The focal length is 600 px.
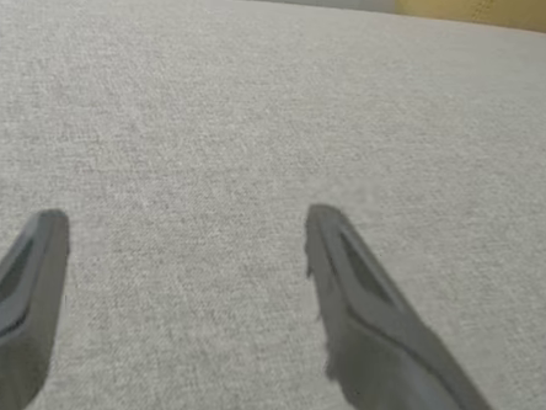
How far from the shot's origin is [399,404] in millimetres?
76

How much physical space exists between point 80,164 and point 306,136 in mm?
95

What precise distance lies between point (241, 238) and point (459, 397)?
12.4cm

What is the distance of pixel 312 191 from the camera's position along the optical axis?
221 mm

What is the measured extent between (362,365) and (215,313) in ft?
0.29

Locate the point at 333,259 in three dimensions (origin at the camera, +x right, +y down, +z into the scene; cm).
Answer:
(0.9, 0.8, 9.4)

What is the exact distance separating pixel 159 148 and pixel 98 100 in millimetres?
35

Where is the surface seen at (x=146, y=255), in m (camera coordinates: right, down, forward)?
(-0.037, 0.015, 0.175)

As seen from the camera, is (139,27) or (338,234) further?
(139,27)

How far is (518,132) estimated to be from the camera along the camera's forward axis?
30.9 cm

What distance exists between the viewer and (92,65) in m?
0.24

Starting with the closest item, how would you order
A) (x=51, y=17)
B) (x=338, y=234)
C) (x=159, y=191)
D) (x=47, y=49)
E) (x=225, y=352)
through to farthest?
(x=338, y=234) → (x=225, y=352) → (x=159, y=191) → (x=47, y=49) → (x=51, y=17)

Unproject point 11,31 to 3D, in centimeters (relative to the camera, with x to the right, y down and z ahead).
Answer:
(-11.6, -7.7, 25.1)

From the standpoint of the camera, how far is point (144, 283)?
0.551ft

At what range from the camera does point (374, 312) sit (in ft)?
0.28

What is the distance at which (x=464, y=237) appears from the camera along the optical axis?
22.9cm

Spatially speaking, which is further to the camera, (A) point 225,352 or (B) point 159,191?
(B) point 159,191

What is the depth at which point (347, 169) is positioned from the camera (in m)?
0.24

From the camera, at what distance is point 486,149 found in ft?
0.93

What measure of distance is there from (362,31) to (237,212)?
21.3cm

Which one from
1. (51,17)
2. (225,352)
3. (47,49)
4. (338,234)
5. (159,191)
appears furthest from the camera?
(51,17)

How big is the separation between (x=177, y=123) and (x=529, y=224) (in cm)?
14.2

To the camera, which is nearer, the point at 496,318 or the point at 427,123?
the point at 496,318
